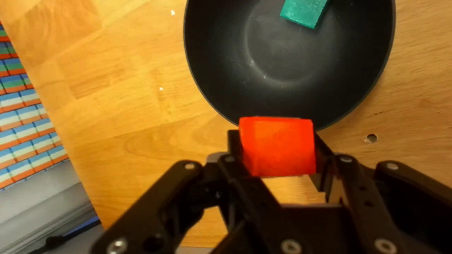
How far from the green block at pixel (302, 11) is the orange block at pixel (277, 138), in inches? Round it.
Around 6 inches.
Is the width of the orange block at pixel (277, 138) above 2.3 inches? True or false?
false
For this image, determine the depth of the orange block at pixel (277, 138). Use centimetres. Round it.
Looks like 14 centimetres.
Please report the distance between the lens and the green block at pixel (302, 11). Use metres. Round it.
It's roughly 0.23 metres from the lens.
